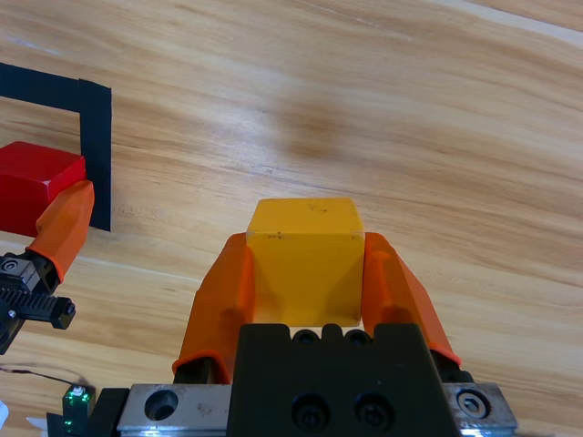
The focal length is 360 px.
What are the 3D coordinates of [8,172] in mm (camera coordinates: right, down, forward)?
(-152, -29, 190)

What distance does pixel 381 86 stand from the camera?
0.213m

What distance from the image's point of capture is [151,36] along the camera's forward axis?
20.3 cm

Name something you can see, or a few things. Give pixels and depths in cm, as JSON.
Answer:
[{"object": "tape", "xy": [92, 137], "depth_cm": 23.1}, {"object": "yellow cube", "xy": [305, 264], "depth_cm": 12.8}, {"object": "red cube", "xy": [36, 187], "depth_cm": 19.2}]

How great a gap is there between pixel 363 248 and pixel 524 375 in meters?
0.300

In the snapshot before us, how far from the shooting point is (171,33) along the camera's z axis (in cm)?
20.2

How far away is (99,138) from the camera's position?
0.758ft

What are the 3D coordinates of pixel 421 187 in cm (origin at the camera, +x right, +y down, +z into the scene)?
(8.8, -2.6, 24.1)

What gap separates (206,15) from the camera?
198 millimetres

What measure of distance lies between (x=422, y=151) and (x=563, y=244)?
5.26 inches

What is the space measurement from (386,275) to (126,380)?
1.042 ft

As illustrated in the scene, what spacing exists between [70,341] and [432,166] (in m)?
0.332

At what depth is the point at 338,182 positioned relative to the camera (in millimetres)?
241

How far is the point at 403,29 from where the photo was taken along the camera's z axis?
0.651 ft

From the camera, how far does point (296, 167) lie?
0.237 metres

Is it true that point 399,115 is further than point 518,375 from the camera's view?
No

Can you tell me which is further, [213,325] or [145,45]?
[145,45]

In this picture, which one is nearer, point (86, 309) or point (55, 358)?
point (86, 309)
